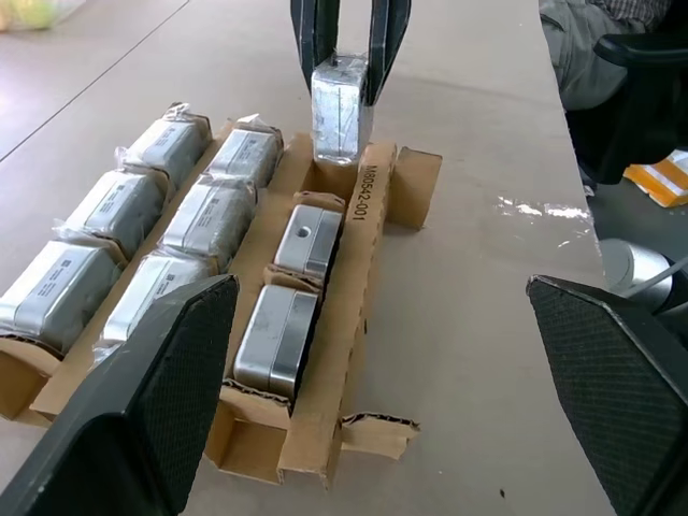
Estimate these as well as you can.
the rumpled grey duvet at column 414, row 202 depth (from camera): rumpled grey duvet not found
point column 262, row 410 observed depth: 14.9 centimeters
